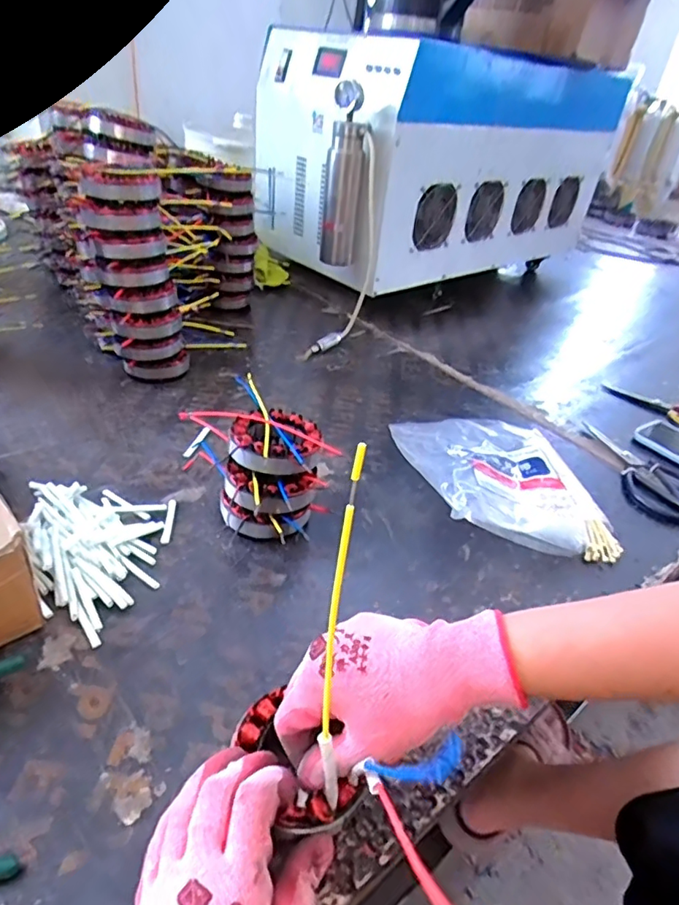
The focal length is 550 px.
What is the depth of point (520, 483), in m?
0.59
